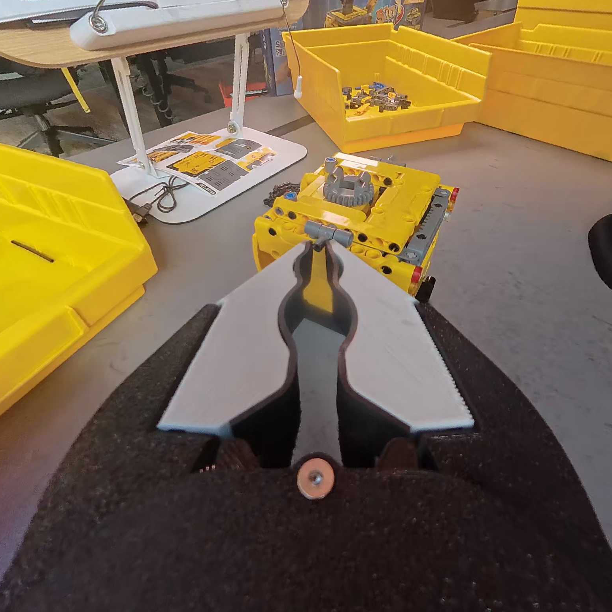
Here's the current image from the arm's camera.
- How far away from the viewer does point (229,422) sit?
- Approx. 68 mm
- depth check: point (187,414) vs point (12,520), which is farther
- Point (12,520)
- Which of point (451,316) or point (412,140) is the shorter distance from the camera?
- Point (451,316)
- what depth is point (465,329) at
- Approx. 232 mm
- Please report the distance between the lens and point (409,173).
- Approx. 185 mm
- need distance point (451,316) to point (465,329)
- Approx. 15 mm
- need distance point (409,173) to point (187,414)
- Approx. 179 mm
